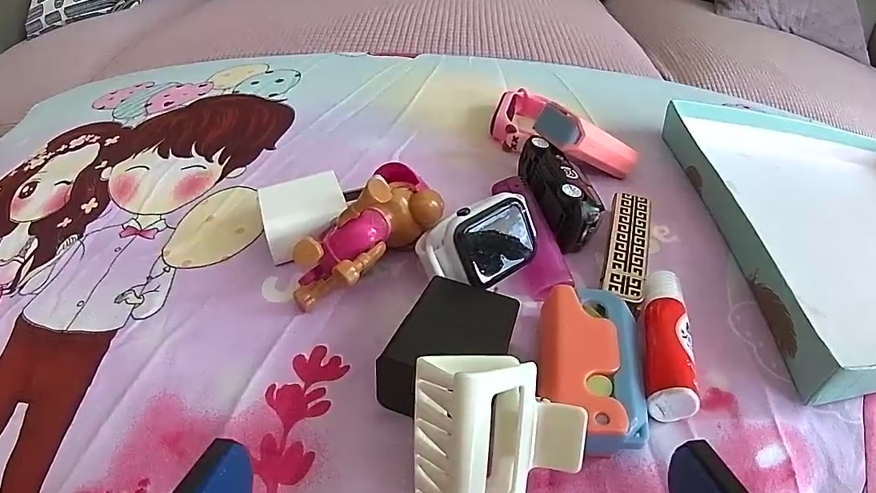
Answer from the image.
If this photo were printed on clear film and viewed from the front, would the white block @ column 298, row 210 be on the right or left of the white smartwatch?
Left.

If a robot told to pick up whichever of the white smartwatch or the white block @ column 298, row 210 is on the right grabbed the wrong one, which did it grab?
The white block.

